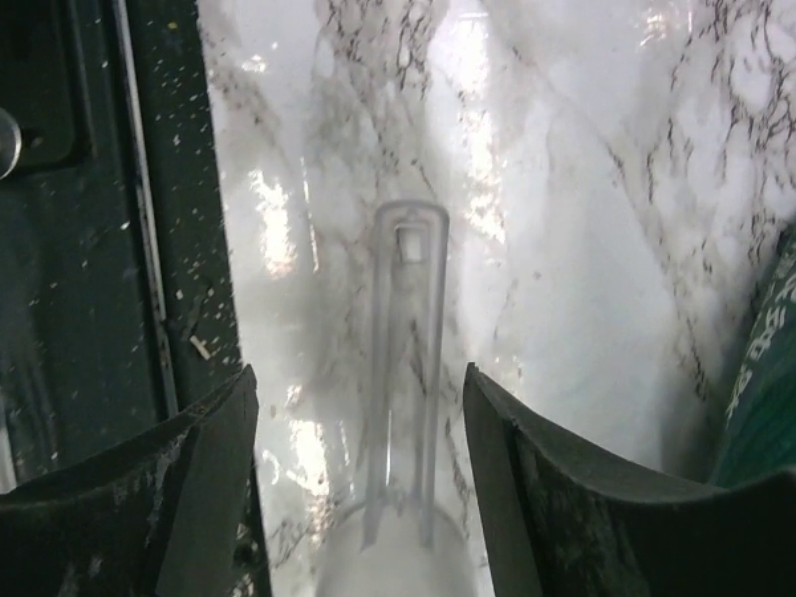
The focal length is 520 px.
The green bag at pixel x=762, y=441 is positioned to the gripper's right.
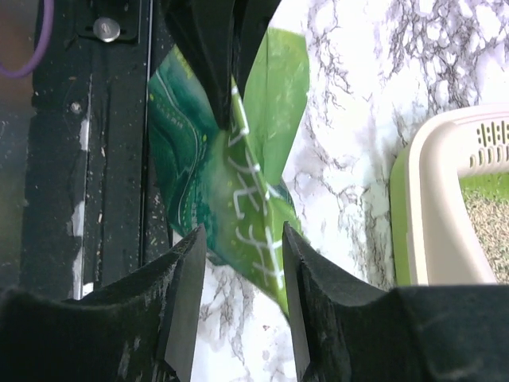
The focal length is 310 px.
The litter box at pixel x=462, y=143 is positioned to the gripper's right.
